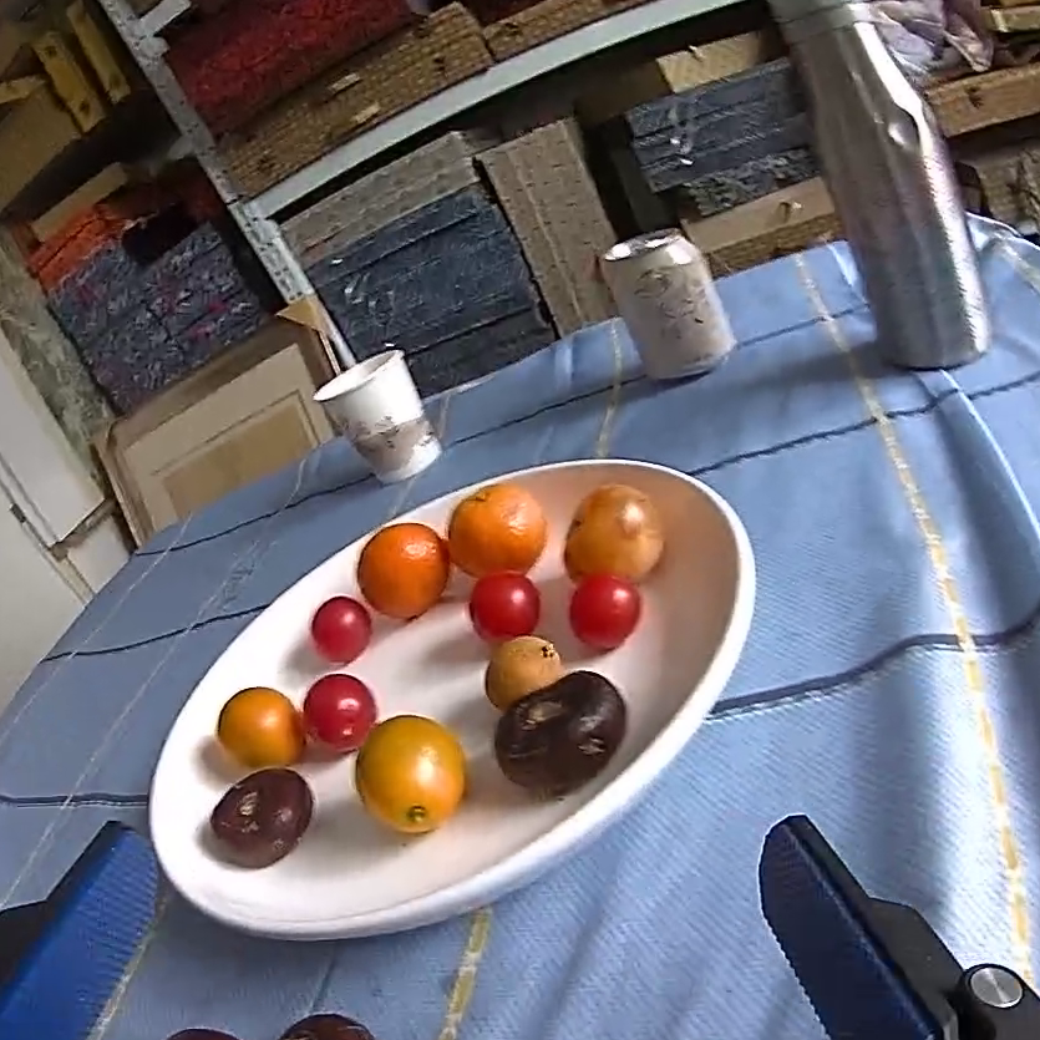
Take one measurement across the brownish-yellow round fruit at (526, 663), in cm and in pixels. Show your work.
Physical size ~ 2.7 cm
Edge pixels: (485, 686), (555, 648)
Apparent size = sqrt((555 - 485)**2 + (686 - 648)**2) = 80 px
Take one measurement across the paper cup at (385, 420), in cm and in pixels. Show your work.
Physical size ~ 5.9 cm
Edge pixels: (348, 438), (421, 403)
Apparent size = sqrt((421 - 348)**2 + (438 - 403)**2) = 81 px
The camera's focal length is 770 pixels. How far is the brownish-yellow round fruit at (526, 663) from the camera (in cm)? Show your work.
Depth = focal length * physical size / apparent size = 770 * 2.7 / 80 = 26.0 cm
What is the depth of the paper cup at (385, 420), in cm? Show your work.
Depth = focal length * physical size / apparent size = 770 * 5.9 / 81 = 56.1 cm
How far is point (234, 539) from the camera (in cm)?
65.9
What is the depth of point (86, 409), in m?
1.631
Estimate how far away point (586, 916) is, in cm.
20.6
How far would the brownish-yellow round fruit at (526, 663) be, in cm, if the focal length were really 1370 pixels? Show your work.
Depth = focal length * physical size / apparent size = 1370 * 2.7 / 80 = 46.2 cm
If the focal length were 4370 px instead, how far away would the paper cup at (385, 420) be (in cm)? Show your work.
Depth = focal length * physical size / apparent size = 4370 * 5.9 / 81 = 318.3 cm
